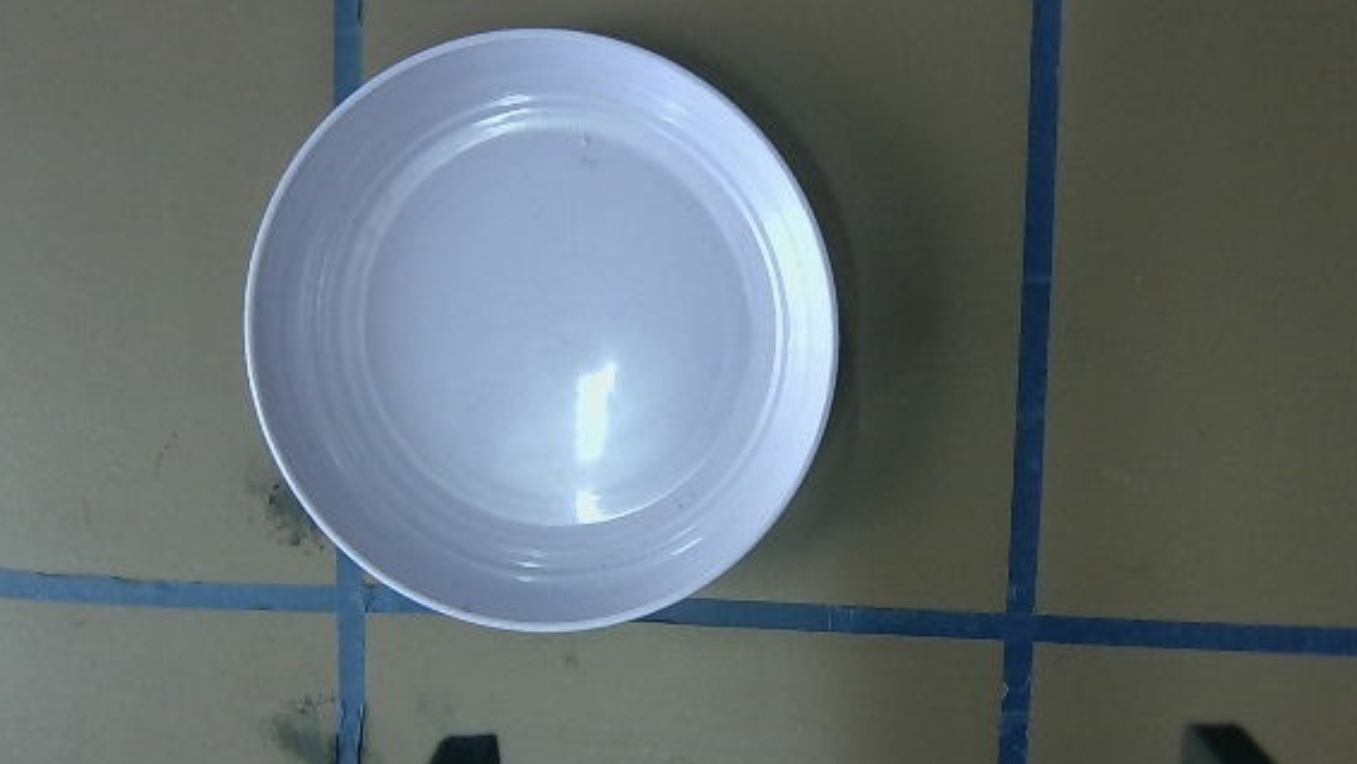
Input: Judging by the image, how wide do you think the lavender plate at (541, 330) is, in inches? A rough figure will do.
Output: 8 inches
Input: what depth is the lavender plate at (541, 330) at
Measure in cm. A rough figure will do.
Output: 39 centimetres
